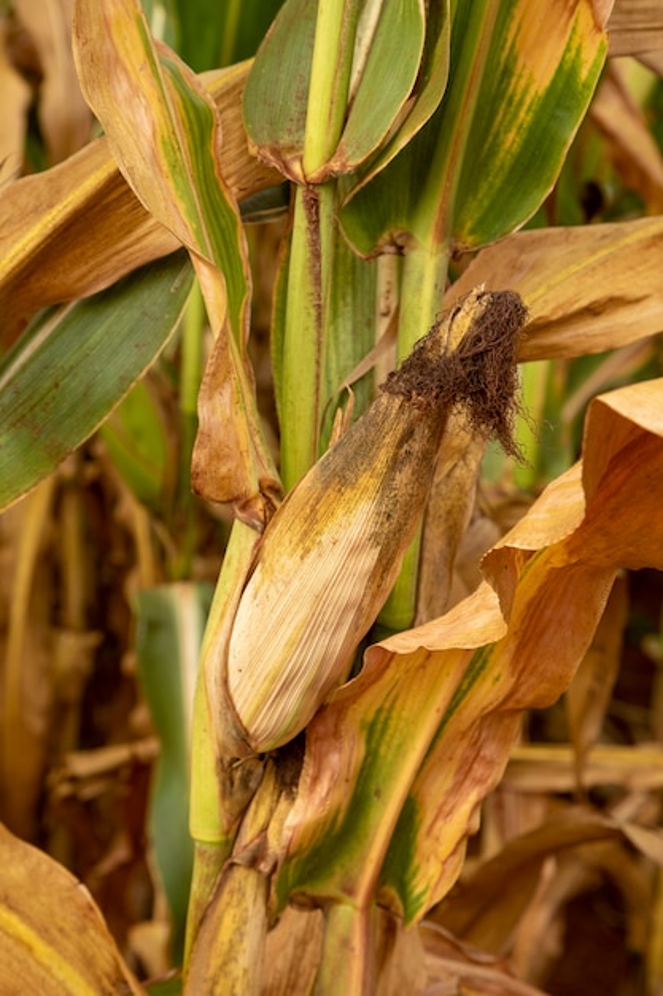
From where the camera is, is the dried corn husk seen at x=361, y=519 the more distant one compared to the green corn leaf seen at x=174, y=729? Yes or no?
no

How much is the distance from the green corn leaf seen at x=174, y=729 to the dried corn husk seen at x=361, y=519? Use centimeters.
roughly 43.8 cm

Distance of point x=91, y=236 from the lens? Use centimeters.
roughly 87.3 cm

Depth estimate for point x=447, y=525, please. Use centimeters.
roughly 84.1 cm

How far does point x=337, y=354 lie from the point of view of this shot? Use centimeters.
roughly 86.1 cm

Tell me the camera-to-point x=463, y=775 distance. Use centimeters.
roughly 83.7 cm

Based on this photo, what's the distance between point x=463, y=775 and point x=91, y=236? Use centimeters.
roughly 33.8 cm

